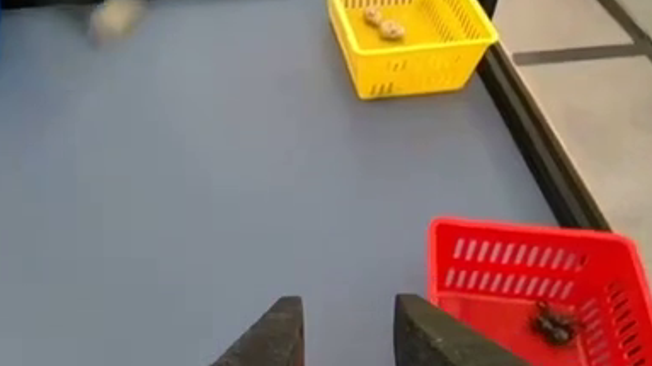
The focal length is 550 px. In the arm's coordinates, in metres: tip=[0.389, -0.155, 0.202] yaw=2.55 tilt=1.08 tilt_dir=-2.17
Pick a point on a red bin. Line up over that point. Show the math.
Red bin: at (566, 320)
Going straight down, the gripper lands: below the image
Error right in the image ~ 0.152 m
Error up in the image ~ 0.119 m
Image right, in the arm's axes = (cos(yaw), sin(yaw)) = (cos(2.55), sin(2.55)) = (-0.830, 0.558)
Image up, in the arm's axes = (-sin(yaw), cos(yaw)) = (-0.558, -0.830)
Move = error right * image right + error up * image up = 0.152 * (-0.830, 0.558) + 0.119 * (-0.558, -0.830) = (-0.193, -0.014) m
New position = tip + move = (0.389, -0.155) + (-0.193, -0.014) = (0.196, -0.169) m
Length of the move = sqrt((-0.193)**2 + (-0.014)**2) = 0.194 m
Lined up already (within 0.02 m)? 0.194 >= 0.02, so no
